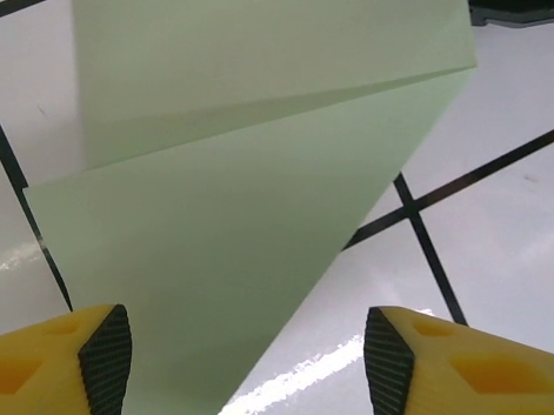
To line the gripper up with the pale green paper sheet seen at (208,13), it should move 0.010 m left and 0.052 m up.
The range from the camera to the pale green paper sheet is 0.124 m.
